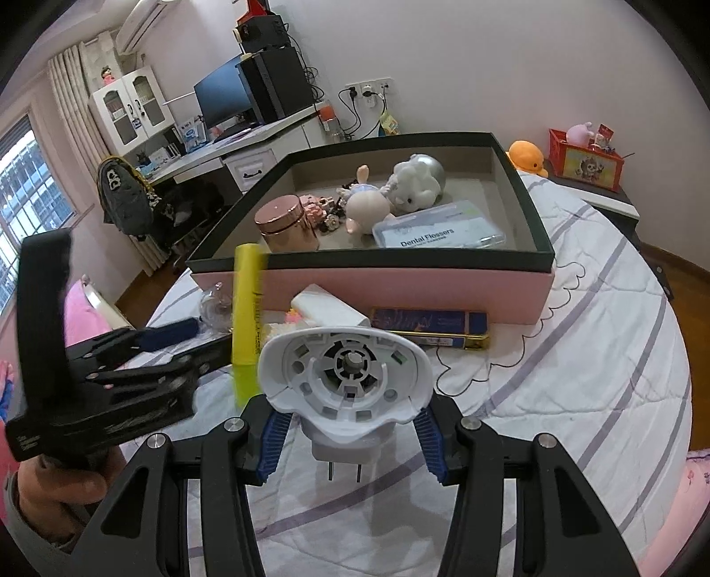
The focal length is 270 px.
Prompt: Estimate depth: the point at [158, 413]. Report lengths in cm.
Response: About 9.7 centimeters from the camera.

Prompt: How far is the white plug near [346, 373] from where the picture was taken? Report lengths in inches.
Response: Somewhere near 3.8 inches.

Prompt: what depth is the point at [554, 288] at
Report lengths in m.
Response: It's roughly 0.163 meters from the lens.

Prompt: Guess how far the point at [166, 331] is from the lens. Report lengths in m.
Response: Roughly 0.185 meters from the viewpoint.

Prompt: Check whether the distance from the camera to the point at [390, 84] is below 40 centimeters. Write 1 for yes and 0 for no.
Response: 0

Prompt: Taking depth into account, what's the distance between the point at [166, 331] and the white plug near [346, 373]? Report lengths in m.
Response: Best guess: 0.173 meters.

